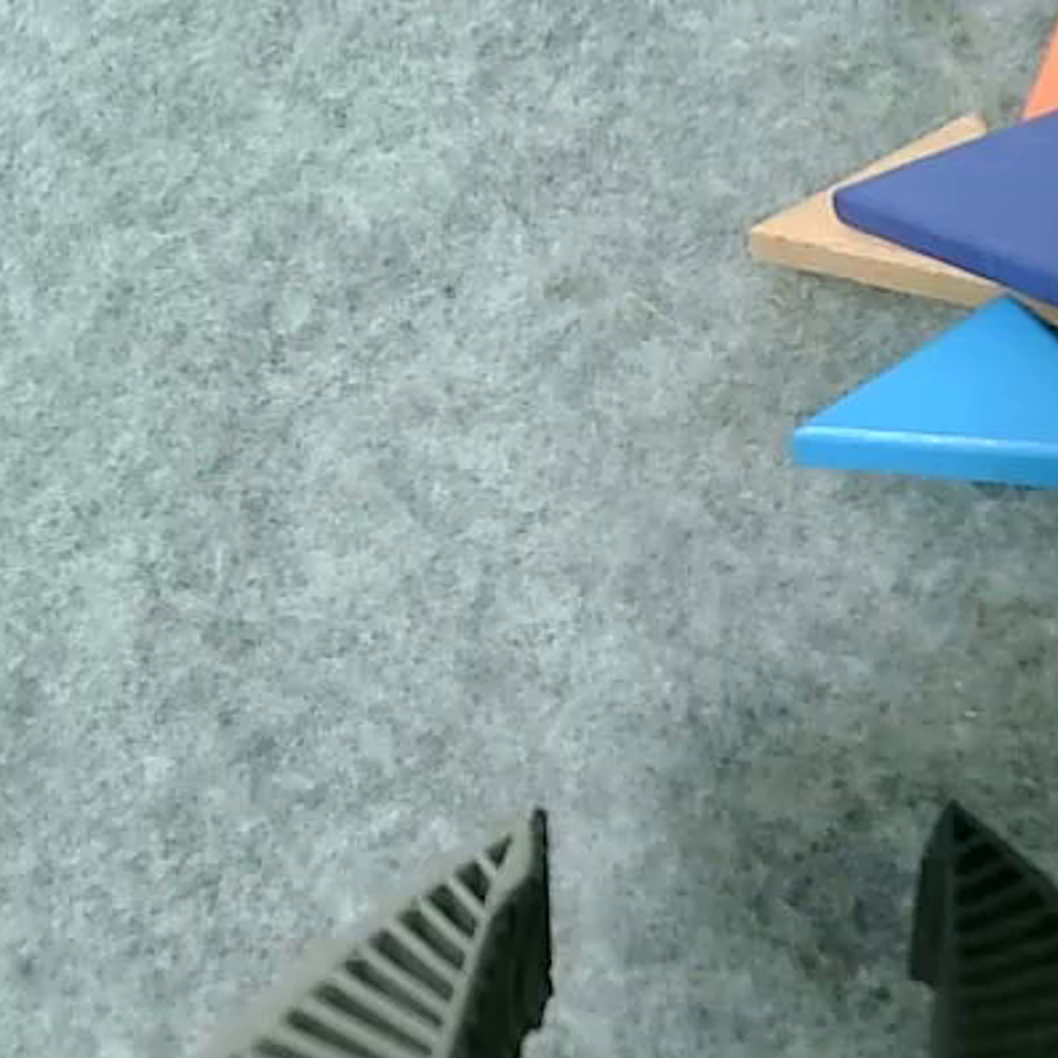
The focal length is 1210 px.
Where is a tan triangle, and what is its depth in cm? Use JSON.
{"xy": [806, 238], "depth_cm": 15.3}
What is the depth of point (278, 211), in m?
0.190
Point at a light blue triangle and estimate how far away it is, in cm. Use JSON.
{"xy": [995, 401], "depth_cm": 13.6}
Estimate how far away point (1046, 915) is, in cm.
11.0
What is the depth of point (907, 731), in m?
0.141
